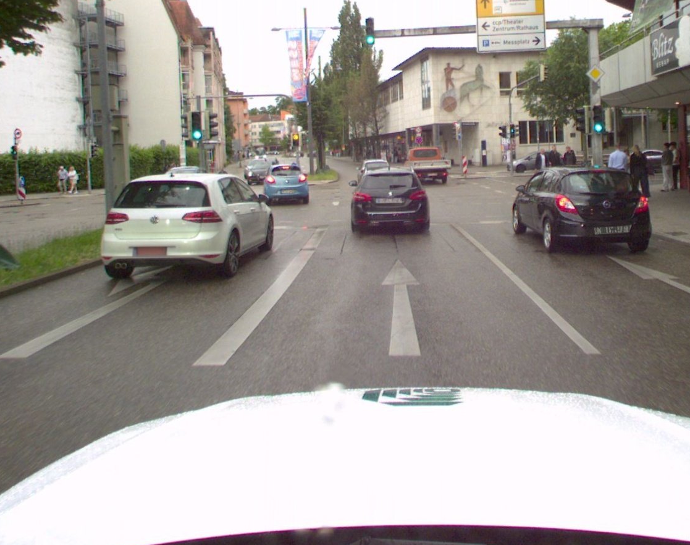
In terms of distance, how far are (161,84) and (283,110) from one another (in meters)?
32.4

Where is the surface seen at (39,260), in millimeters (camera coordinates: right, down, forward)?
(-4412, -241, 9350)

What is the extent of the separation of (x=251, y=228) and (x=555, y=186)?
16.1ft

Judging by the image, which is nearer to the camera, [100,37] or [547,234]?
[547,234]

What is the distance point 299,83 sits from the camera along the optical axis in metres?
39.6

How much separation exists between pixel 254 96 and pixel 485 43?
2230cm

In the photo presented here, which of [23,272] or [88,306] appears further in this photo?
[23,272]

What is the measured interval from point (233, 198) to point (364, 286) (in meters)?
2.65

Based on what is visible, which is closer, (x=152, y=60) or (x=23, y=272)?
(x=23, y=272)

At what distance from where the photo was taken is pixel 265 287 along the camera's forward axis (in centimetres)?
799

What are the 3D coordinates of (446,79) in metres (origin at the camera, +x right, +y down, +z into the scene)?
(8.54, -15.82, 47.75)

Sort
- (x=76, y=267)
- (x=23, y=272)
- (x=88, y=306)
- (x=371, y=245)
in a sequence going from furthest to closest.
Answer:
(x=371, y=245), (x=76, y=267), (x=23, y=272), (x=88, y=306)

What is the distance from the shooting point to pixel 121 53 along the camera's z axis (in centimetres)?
6898

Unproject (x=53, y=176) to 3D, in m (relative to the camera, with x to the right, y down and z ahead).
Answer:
(-18.71, -6.32, 40.37)

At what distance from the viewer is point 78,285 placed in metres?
8.41

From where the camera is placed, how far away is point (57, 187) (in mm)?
40742

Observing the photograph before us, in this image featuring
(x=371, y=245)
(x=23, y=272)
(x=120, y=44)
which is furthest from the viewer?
(x=120, y=44)

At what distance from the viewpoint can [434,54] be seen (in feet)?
155

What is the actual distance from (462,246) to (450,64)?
41.0 meters

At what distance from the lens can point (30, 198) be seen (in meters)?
36.4

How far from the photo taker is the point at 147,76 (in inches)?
2717

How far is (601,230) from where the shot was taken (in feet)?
30.1

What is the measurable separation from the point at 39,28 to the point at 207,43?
246ft
